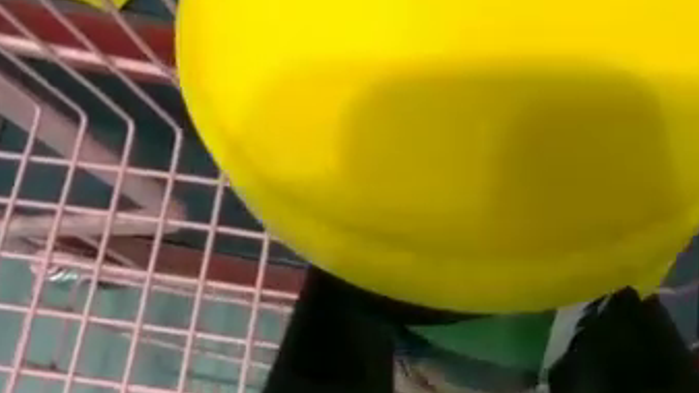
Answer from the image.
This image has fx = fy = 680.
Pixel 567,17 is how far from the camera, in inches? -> 2.7 in
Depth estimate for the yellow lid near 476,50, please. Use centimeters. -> 6.9 cm
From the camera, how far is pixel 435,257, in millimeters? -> 67 mm
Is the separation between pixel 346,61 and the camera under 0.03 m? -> no
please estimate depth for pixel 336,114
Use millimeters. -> 70 mm
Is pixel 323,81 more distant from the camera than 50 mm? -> yes
